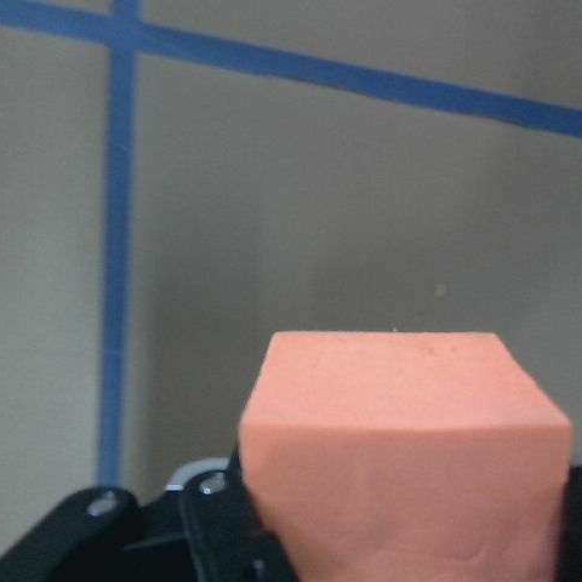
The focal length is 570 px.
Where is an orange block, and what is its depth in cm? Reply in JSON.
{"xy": [405, 455], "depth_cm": 10.2}
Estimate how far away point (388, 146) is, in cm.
20.8
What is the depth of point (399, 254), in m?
0.217
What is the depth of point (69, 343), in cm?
21.8
